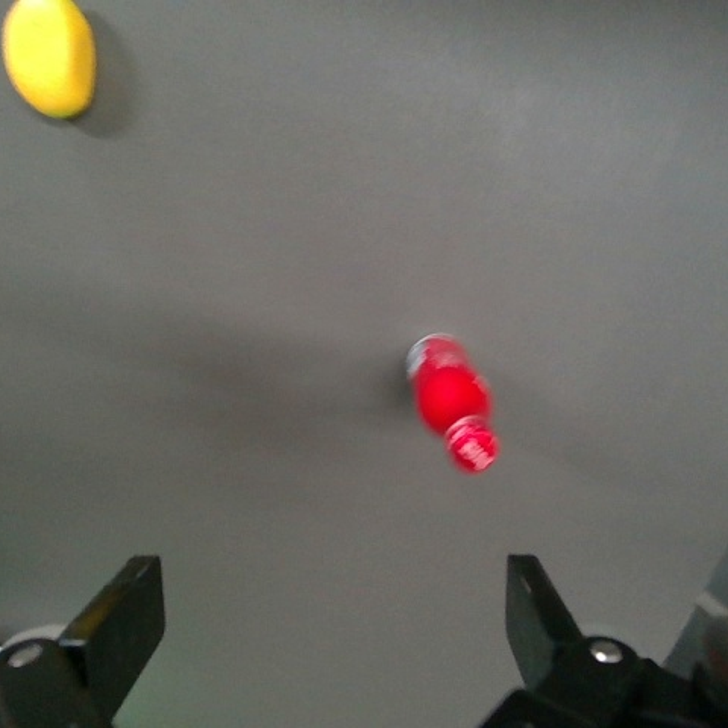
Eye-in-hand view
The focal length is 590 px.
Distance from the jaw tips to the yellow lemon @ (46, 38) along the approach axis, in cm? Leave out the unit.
27.0
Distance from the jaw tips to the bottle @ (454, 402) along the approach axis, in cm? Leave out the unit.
22.5
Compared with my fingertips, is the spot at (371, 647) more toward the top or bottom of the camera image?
bottom
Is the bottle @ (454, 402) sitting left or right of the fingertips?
right
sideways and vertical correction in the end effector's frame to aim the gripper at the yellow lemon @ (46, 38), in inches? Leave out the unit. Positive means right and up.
(-8.2, 9.5)
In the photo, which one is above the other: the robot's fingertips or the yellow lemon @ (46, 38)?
the yellow lemon @ (46, 38)
